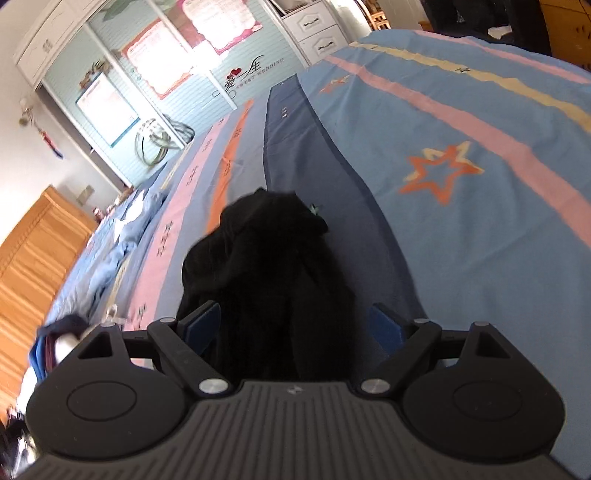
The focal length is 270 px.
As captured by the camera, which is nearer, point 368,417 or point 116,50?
point 368,417

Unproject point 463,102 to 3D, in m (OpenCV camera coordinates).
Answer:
(0.278, -0.228, 0.354)

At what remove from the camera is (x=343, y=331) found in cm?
19.5

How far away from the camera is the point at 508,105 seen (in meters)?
0.289

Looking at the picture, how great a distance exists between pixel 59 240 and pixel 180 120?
1.415 metres

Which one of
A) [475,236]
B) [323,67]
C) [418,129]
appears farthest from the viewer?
[323,67]

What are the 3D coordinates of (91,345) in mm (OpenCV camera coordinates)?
(-65, 33, 65)

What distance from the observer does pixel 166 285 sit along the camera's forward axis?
0.481 meters

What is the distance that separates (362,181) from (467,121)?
0.625 feet

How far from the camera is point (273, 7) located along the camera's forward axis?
159.4cm

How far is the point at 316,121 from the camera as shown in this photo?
0.599 m

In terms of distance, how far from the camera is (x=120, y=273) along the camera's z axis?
2.302ft

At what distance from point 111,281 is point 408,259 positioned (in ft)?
2.708

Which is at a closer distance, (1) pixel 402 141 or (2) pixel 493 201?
(2) pixel 493 201

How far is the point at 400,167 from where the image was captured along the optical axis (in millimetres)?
337

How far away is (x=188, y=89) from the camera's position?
76.26 inches

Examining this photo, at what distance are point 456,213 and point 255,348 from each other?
0.750 feet
